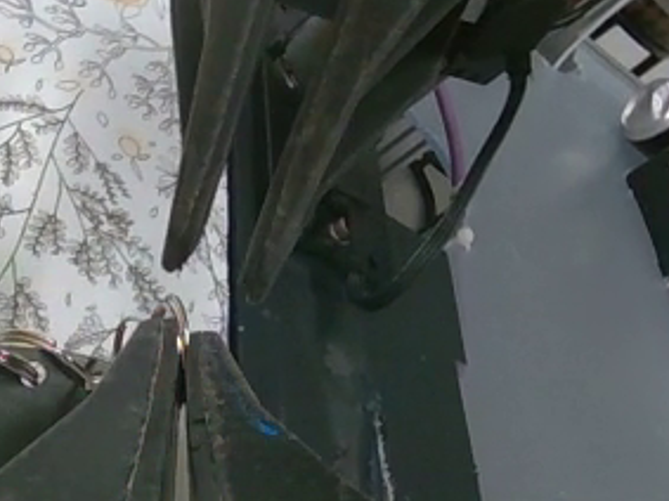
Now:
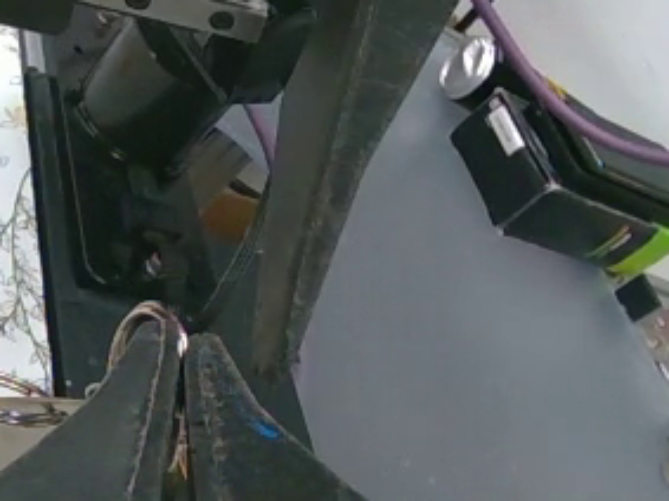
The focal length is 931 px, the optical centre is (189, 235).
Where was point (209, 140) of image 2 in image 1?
[399, 119]
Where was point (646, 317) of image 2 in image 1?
out of view
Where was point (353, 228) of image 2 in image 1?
[526, 244]
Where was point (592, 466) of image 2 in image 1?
out of view
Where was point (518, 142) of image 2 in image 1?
out of view
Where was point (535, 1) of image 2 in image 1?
out of view
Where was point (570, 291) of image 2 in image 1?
out of view
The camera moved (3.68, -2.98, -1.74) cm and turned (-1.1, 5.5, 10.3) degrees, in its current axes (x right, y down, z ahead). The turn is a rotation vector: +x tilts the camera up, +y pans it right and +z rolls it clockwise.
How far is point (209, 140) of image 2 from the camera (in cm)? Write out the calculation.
Same point in image 1: (399, 119)
Lens distortion: small
Without the rotation = (399, 119) rotated by (1.1, -5.5, -10.3) degrees = (282, 76)
Disparity in x = 282 − 209 = 73 px
Pixels from centre = 282 − 189 = 93 px
Depth = (focal length × move right − pixels from centre × move ahead) ÷ disparity = (931 × 3.68 − 93 × (-1.74)) ÷ 73 = (3426.08 − (-161.82)) ÷ 73 = 3587.9 ÷ 73 = 49.1 cm
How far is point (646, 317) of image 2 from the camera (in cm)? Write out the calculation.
Same point in image 1: out of view, so can't triangulate
Depth ≈ 70.0 cm
